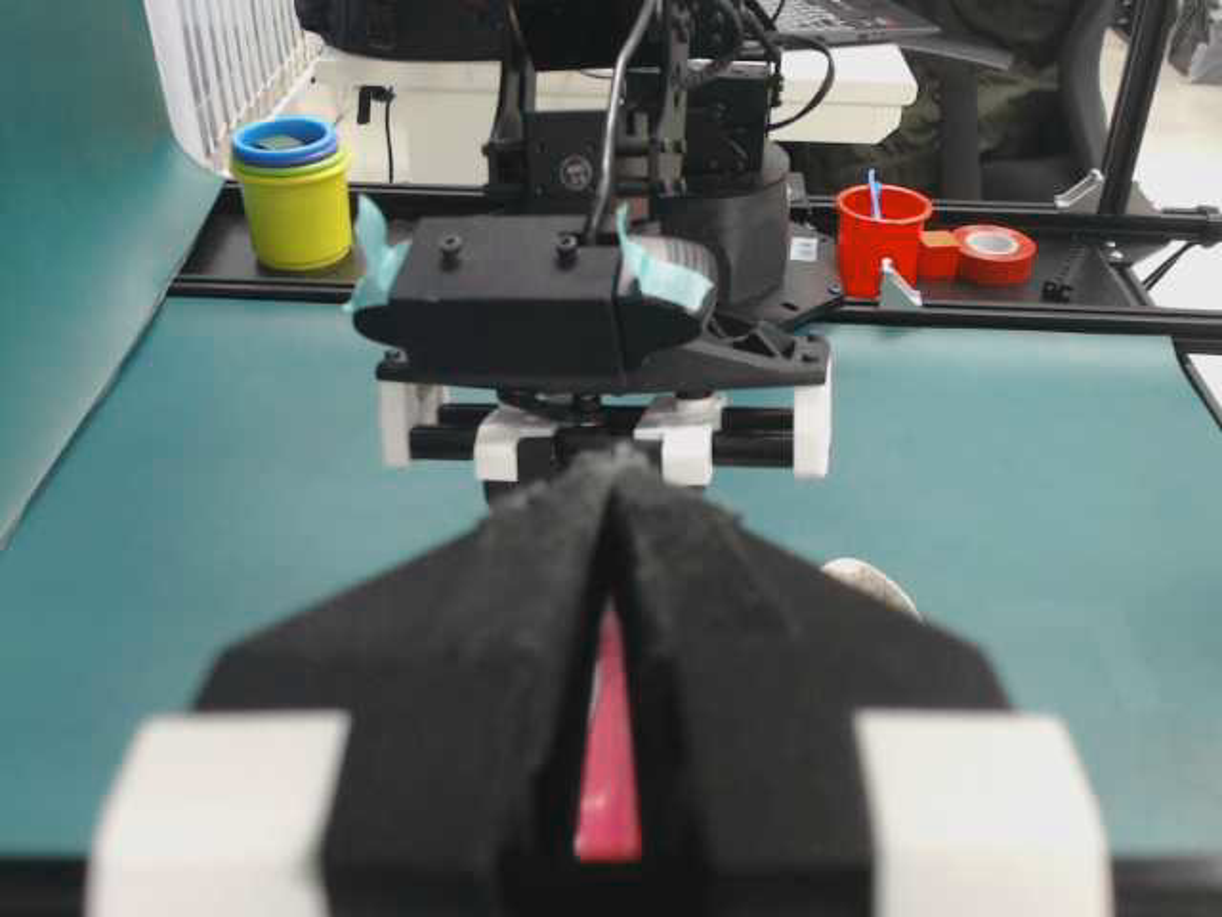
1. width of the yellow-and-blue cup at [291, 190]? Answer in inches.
The yellow-and-blue cup at [291, 190]: about 2.8 in.
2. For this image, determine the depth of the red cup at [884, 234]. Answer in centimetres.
Approximately 80.0 cm.
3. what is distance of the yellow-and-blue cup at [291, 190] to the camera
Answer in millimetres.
Looks like 811 mm.
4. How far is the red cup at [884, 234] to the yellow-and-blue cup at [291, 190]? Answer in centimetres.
~39.5 cm
